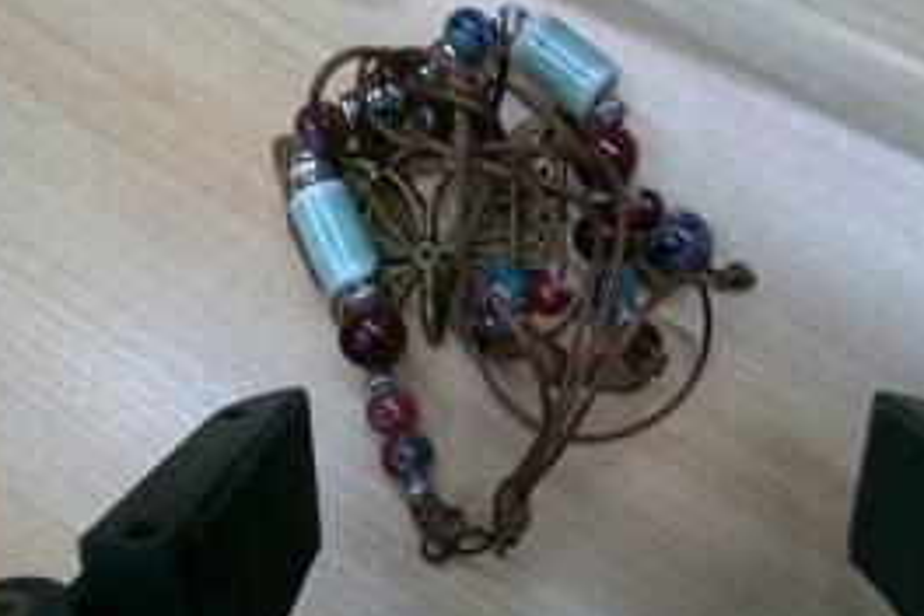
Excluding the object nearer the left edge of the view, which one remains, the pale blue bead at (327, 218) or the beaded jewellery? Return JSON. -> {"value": "the beaded jewellery"}
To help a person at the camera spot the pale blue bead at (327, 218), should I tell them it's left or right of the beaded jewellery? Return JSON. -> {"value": "left"}
